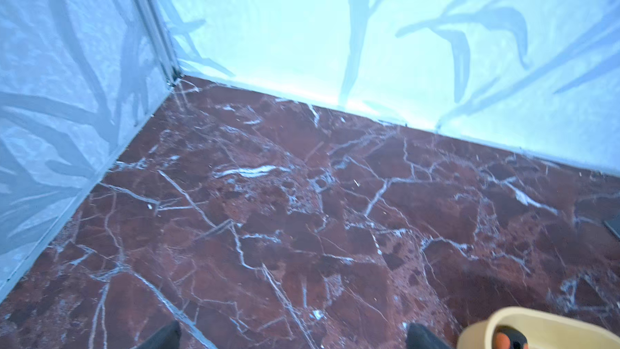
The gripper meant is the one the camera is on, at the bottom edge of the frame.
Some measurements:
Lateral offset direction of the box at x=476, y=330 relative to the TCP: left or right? Easy: right.
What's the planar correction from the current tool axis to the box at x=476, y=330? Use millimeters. You'd move 199 mm right and 135 mm down.
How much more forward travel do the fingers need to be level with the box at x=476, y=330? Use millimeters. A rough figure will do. 101 mm more.
